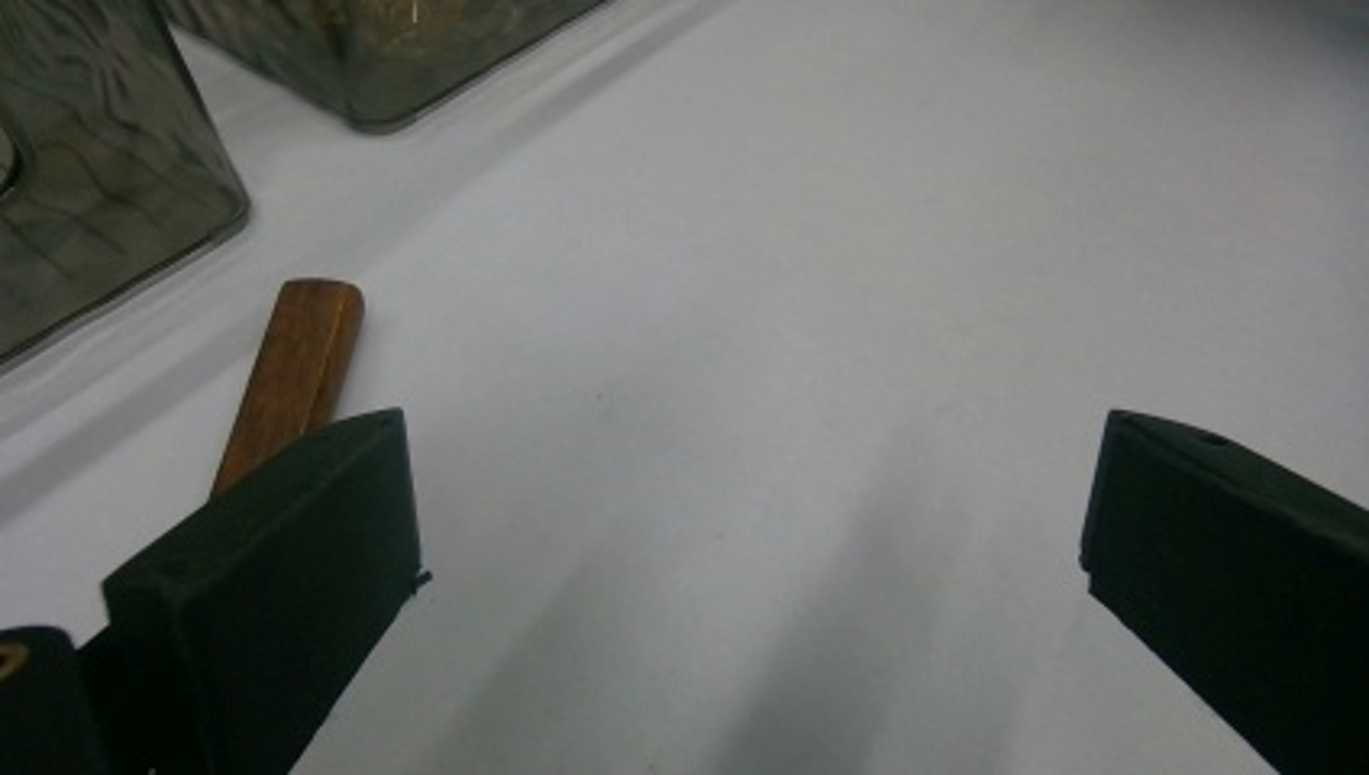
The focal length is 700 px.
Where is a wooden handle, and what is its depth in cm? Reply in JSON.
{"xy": [298, 379], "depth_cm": 13.3}
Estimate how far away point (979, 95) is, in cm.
23.9
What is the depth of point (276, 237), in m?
0.168
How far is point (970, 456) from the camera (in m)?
0.153
